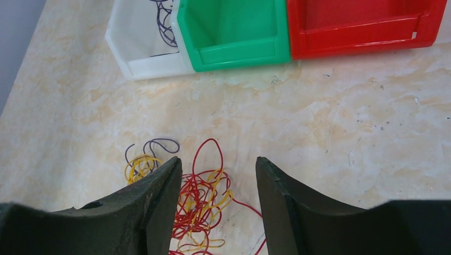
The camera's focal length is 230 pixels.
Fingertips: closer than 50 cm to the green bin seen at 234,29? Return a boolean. True
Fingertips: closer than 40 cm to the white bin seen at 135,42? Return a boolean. True
